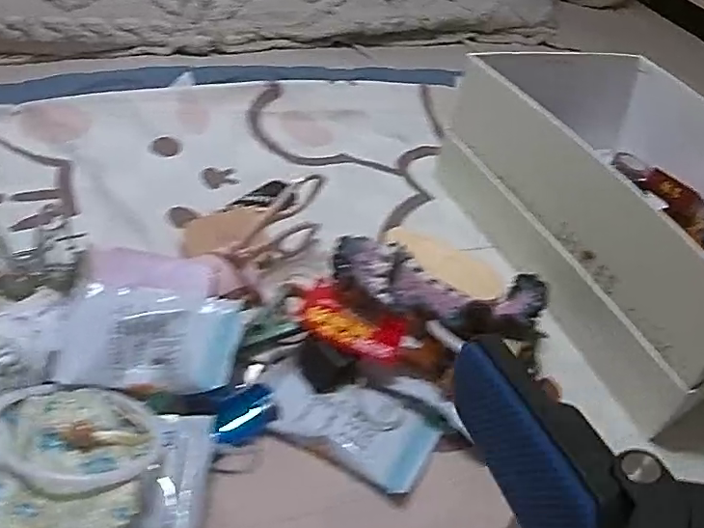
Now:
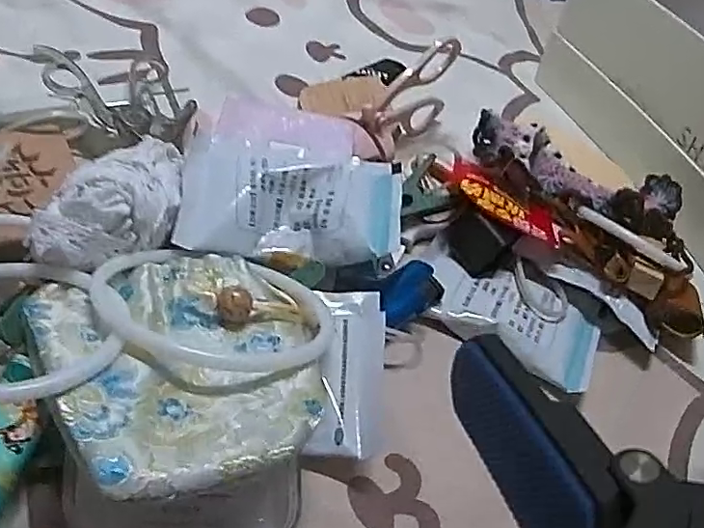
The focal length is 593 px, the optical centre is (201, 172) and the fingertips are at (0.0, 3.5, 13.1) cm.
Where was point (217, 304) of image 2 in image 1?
[70, 433]
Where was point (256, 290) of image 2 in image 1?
[104, 420]
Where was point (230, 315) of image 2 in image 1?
[79, 441]
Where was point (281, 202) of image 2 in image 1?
[142, 342]
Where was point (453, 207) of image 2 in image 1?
[305, 330]
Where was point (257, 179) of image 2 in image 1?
[120, 325]
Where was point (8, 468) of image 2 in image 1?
out of view
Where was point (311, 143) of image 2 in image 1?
[177, 285]
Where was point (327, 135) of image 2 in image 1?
[191, 277]
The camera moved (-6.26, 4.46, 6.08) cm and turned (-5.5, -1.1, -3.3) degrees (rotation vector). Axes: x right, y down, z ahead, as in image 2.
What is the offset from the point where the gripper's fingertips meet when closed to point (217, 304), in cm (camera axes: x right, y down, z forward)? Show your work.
Same point in image 1: (70, 433)
Lens distortion: too large to triangulate
Estimated depth ≈ 18.3 cm
Right of the camera = (x - centre x) · depth / focal length = (217 - 201) · 18.3 / 593 = 0.5 cm
Down from the camera = (y - centre y) · depth / focal length = (304 - 172) · 18.3 / 593 = 4.1 cm
From the fingertips = (right, down, depth) - fingertips = (0.5, 4.1, 18.3) - (0.0, 3.5, 13.1) = (0.5, 0.6, 5.2) cm
Is that point where the fingertips would close? no
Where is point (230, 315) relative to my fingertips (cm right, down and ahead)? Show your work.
Same point in image 1: (79, 441)
Lens distortion: too large to triangulate
Estimated depth ≈ 18.1 cm
Right of the camera = (x - centre x) · depth / focal length = (230 - 201) · 18.1 / 593 = 0.9 cm
Down from the camera = (y - centre y) · depth / focal length = (315 - 172) · 18.1 / 593 = 4.4 cm
From the fingertips = (right, down, depth) - fingertips = (0.9, 4.4, 18.1) - (0.0, 3.5, 13.1) = (0.9, 0.9, 5.0) cm
Is that point where the fingertips would close? no
